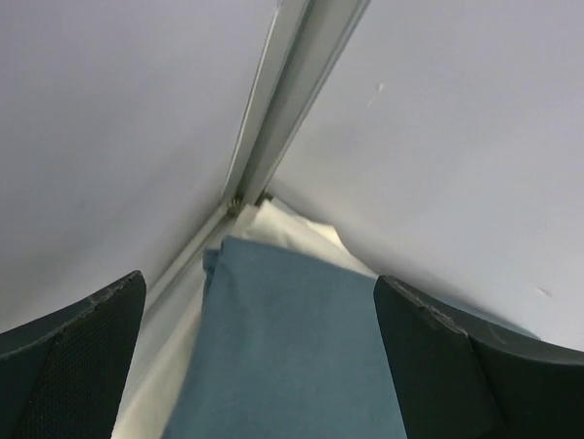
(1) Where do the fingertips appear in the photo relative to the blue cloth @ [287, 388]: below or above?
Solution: above
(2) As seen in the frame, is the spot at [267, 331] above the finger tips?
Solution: no
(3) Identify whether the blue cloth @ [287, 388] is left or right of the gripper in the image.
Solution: right
